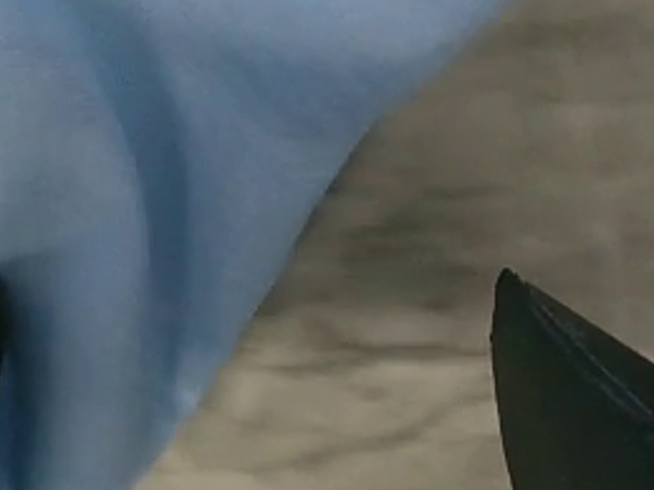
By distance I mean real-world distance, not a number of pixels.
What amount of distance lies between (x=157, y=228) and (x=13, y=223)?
0.022 metres

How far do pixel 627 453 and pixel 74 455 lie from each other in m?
0.103

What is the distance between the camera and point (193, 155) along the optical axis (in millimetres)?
143

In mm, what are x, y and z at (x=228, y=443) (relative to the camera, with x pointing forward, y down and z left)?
(174, 34, 17)

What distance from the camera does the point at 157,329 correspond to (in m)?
0.157

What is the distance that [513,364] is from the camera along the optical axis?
0.137m

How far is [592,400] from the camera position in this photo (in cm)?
10.2

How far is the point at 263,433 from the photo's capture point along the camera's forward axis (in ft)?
0.566

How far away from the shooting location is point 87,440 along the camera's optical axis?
6.53 inches

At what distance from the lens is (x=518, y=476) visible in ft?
0.445

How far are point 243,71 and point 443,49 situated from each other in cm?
2.8

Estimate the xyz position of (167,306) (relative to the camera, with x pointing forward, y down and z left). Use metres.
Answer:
(0.156, 0.010, 0.025)

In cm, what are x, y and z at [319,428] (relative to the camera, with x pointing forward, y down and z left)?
(17.2, 3.1, 0.1)

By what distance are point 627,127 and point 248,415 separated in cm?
7.7

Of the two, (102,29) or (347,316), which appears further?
(347,316)

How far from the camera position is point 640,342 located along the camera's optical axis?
164mm

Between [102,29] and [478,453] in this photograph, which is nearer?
[102,29]

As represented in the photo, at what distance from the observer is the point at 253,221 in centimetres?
15.0
